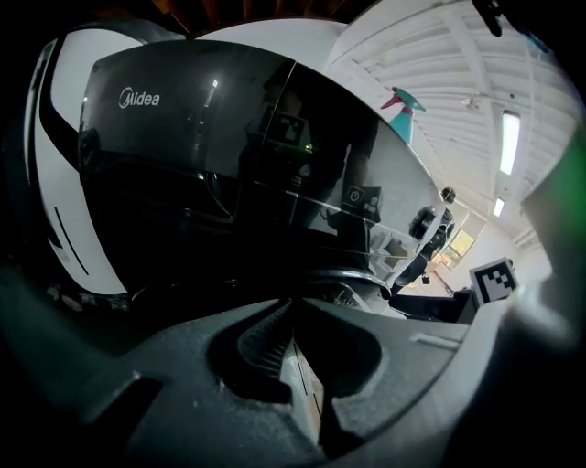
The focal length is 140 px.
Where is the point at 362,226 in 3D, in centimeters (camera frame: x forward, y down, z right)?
(14.2, -0.5, 7.6)

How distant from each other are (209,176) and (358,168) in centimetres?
12.1

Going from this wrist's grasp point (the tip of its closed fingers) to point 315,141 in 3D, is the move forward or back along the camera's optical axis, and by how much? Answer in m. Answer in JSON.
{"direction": "back", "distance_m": 0.024}

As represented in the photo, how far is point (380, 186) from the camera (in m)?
0.119

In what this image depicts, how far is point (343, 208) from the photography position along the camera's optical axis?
0.128 m

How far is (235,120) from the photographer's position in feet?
0.272

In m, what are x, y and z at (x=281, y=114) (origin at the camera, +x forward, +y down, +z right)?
(0.074, -0.075, -0.007)

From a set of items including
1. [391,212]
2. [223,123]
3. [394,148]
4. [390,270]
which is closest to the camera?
[223,123]

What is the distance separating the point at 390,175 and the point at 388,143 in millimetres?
32

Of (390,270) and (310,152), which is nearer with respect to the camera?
(310,152)

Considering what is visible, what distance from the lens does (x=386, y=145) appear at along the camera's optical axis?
3.86 inches

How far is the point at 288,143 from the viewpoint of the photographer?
83 millimetres

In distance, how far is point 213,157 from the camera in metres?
0.089

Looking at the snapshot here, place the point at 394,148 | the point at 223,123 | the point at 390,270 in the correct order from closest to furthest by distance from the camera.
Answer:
the point at 223,123
the point at 394,148
the point at 390,270

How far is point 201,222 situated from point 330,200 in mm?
114

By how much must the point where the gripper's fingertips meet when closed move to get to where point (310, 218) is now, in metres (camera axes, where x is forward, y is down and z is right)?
(0.013, -0.065, 0.009)

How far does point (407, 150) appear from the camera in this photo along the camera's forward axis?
10.5cm

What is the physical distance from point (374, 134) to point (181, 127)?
0.142 metres

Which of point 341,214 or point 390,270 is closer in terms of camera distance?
point 341,214

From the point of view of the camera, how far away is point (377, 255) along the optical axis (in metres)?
0.183

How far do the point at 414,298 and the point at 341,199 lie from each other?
0.185 meters

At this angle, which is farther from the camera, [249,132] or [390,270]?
[390,270]

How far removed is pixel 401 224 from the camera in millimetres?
161

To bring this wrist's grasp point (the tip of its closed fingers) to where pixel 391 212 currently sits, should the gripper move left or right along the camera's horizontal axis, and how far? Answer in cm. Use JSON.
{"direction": "right", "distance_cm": 10.9}

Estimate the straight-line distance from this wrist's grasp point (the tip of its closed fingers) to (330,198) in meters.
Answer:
0.089

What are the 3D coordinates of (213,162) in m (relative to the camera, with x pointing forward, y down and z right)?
(0.091, -0.053, -0.060)

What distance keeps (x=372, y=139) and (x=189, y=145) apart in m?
0.144
